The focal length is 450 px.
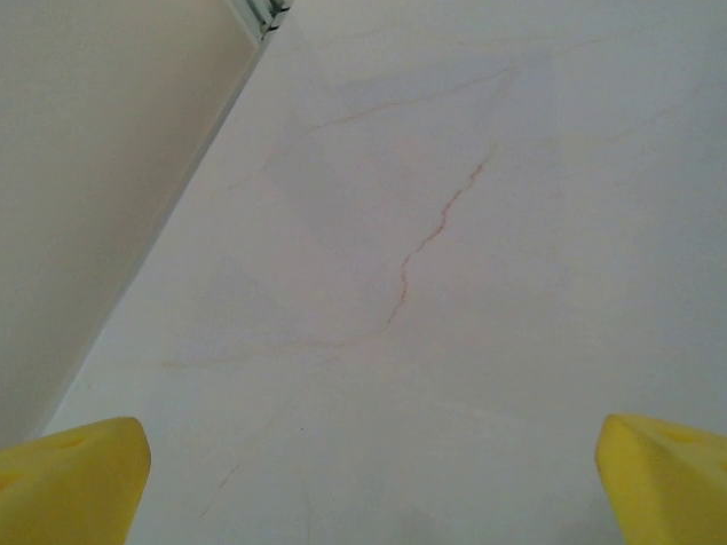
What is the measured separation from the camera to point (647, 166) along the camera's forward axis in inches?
7.45

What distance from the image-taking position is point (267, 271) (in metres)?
0.246

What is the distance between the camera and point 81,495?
74mm

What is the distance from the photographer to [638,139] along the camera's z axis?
0.198 meters

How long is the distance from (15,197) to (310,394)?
242mm

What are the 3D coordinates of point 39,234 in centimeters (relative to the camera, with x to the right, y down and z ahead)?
(-21.7, -2.6, 29.8)

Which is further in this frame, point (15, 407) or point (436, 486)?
point (15, 407)

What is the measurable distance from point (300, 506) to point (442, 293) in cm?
10.3

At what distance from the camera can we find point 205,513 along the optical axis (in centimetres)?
18.6

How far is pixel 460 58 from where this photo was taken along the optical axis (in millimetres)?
277

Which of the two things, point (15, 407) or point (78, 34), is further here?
point (78, 34)

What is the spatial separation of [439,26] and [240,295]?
0.736 feet

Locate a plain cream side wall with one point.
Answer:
[101, 170]

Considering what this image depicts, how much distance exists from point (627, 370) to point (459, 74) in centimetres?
19.4

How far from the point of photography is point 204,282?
26.2 centimetres

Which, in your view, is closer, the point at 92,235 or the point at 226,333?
the point at 226,333

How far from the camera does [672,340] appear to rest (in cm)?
15.2

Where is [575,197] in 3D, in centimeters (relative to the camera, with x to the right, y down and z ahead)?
(9.2, -3.3, 19.5)
